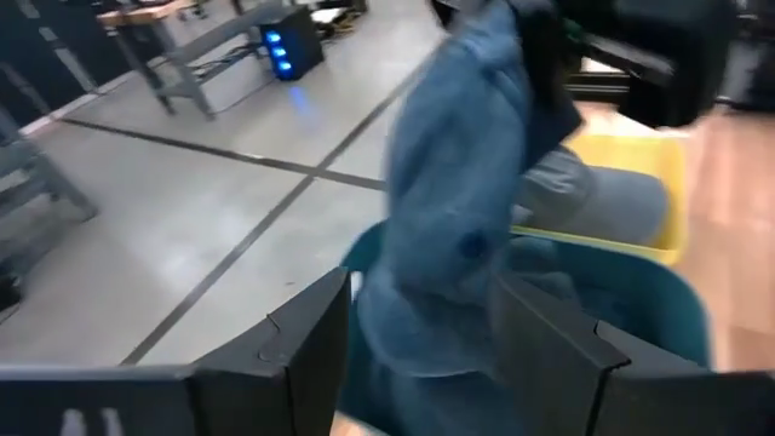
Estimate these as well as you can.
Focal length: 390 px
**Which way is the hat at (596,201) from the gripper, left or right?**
right

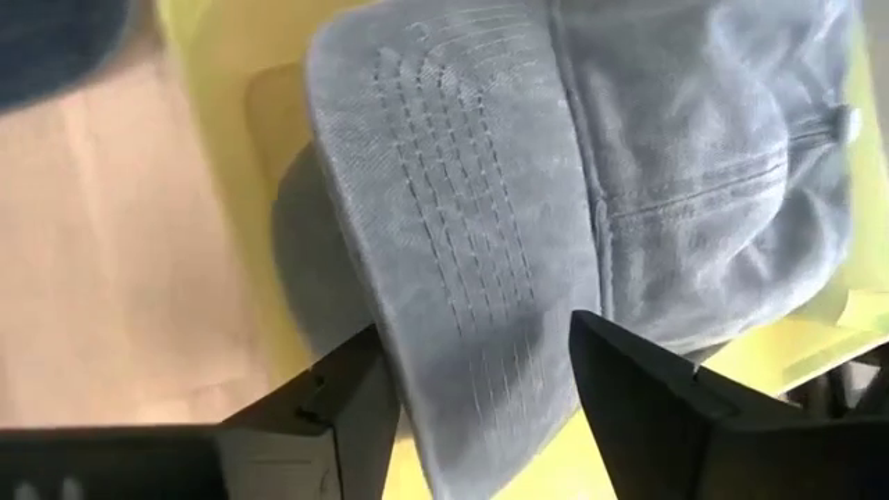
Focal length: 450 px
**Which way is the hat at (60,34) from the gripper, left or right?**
left

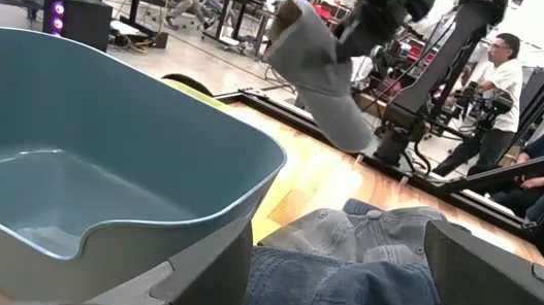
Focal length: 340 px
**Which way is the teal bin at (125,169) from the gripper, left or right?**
left

